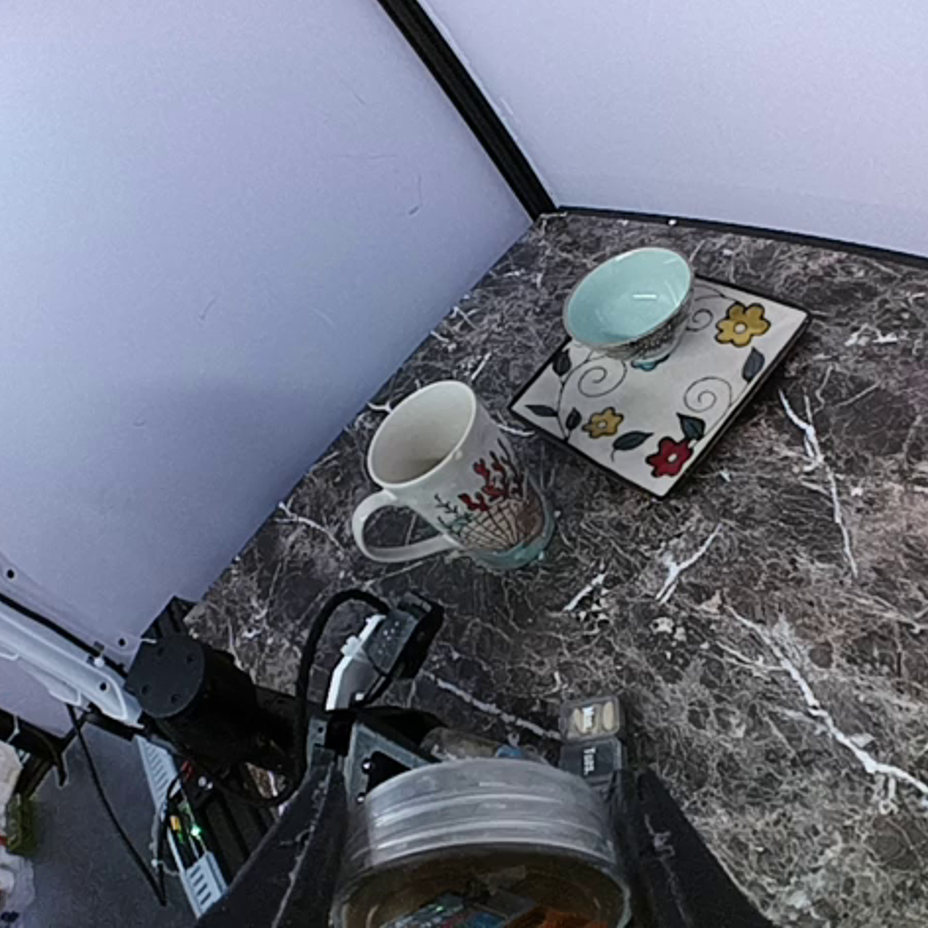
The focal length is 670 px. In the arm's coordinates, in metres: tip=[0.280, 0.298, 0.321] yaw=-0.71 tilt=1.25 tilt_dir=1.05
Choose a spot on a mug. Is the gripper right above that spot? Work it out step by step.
Mug: at (472, 484)
Going straight down, the gripper lands at: (481, 799)
Gap right in the image: about -0.126 m
Gap up in the image: about 0.272 m
Image right, in the arm's axes = (cos(yaw), sin(yaw)) = (cos(-0.71), sin(-0.71)) = (0.758, -0.652)
Image up, in the arm's axes = (-sin(yaw), cos(yaw)) = (0.652, 0.758)
Move = gap right * image right + gap up * image up = -0.126 * (0.758, -0.652) + 0.272 * (0.652, 0.758) = (0.082, 0.288) m
New position = tip + move = (0.280, 0.298) + (0.082, 0.288) = (0.362, 0.586) m
Length of the move = sqrt(0.082^2 + 0.288^2) = 0.299 m
Lined up (within 0.02 m)? 0.299 >= 0.02, so no
